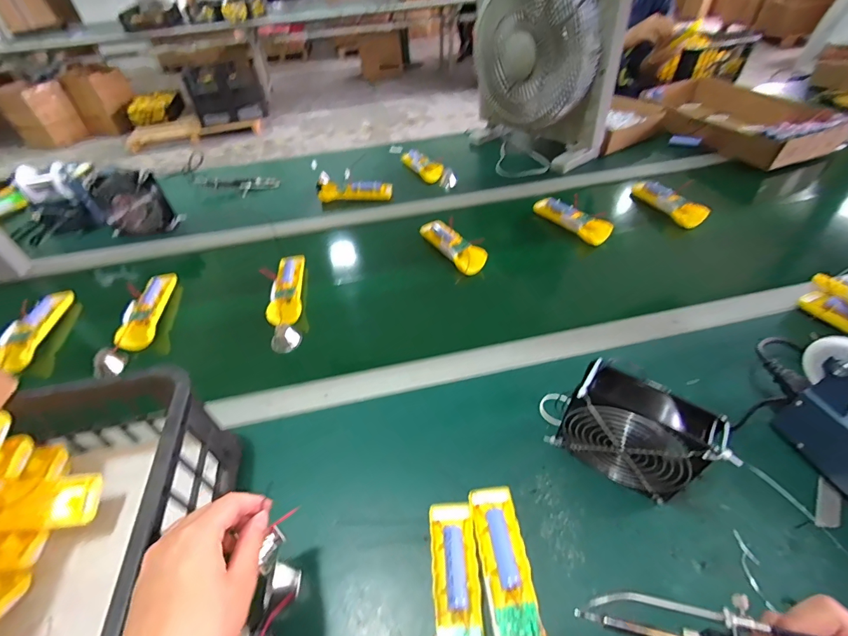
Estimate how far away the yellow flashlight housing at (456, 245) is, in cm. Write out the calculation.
Endpoints: (422, 225), (482, 268)
Physical size ≈ 14.0 cm
Apparent size = √((482 - 422)² + (268 - 225)²) = 74 px
Focal length ≈ 390 px
Depth = focal length · physical size / apparent size = 390 · 14.0 / 74 = 73.8 cm
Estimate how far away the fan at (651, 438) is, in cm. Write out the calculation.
Endpoints: (575, 389), (720, 459)
Physical size ≈ 16.2 cm
Apparent size = √((720 - 575)² + (459 - 389)²) = 161 px
Depth = focal length · physical size / apparent size = 390 · 16.2 / 161 = 39.2 cm
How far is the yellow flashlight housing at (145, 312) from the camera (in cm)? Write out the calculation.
Endpoints: (161, 274), (127, 352)
Physical size ≈ 14.2 cm
Apparent size = √((161 - 127)² + (352 - 274)²) = 85 px
Depth = focal length · physical size / apparent size = 390 · 14.2 / 85 = 65.2 cm
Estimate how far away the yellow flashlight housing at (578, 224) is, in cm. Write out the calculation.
Endpoints: (533, 204), (609, 237)
Physical size ≈ 16.3 cm
Apparent size = √((609 - 533)² + (237 - 204)²) = 83 px
Depth = focal length · physical size / apparent size = 390 · 16.3 / 83 = 76.6 cm
